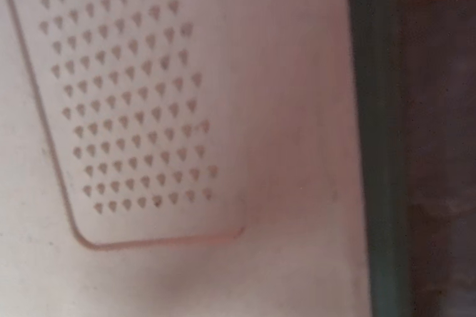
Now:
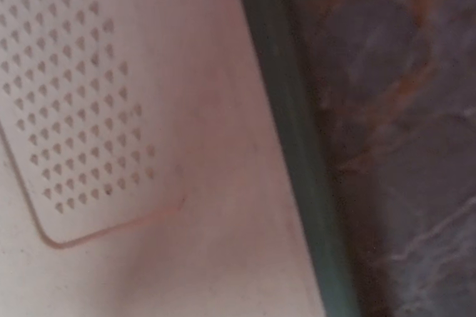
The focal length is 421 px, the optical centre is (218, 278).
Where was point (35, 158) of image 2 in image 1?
moved
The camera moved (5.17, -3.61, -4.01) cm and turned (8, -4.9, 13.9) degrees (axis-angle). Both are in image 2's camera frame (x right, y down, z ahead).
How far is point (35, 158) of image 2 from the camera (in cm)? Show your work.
In image 1: it moved, so can't triangulate
Estimated depth ≈ 9.8 cm
